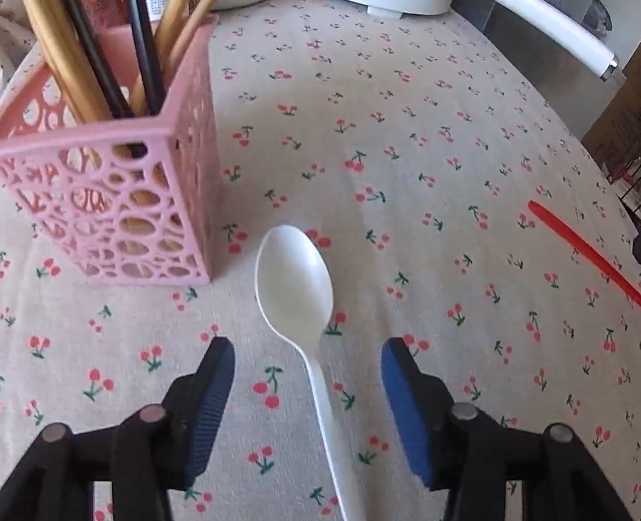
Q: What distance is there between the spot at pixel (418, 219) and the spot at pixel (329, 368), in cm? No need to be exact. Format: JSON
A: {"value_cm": 10}
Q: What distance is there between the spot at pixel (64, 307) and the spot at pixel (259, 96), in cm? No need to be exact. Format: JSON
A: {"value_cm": 19}
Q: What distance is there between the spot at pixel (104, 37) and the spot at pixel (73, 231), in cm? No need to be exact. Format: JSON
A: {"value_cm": 8}
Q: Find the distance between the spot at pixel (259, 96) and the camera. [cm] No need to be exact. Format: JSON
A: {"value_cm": 23}
